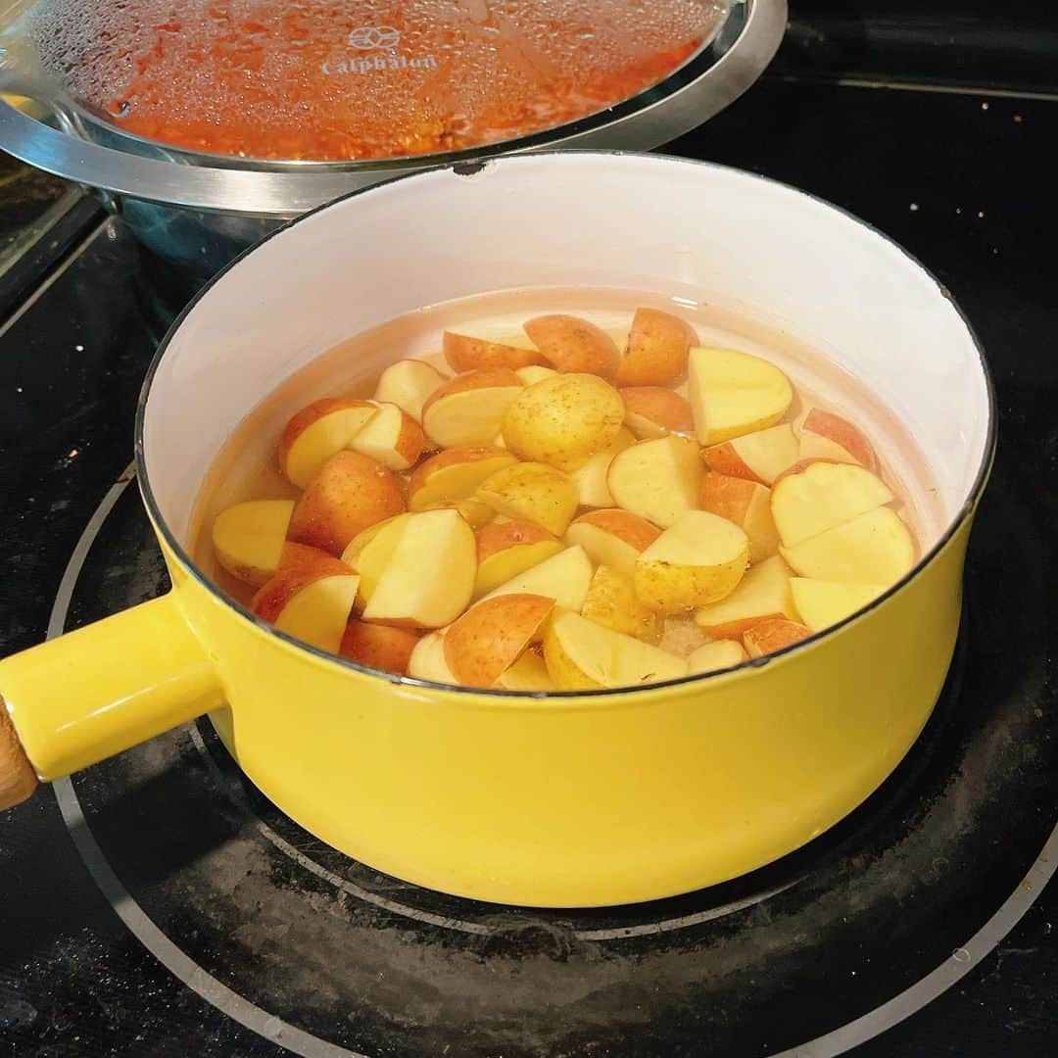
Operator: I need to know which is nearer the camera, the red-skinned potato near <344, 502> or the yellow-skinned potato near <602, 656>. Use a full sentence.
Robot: In the comparison between the red-skinned potato near <344, 502> and the yellow-skinned potato near <602, 656>, the closer to the camera is the yellow-skinned potato.
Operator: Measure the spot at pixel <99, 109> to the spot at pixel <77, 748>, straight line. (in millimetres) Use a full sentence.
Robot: Between the spot at pixel <99, 109> and the spot at pixel <77, 748>, the distance is 260 mm.
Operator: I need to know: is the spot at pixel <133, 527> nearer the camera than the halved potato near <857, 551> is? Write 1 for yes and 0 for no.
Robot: 0
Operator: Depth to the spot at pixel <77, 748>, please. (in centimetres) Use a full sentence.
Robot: Measured from the camera, the spot at pixel <77, 748> is 37.8 cm away.
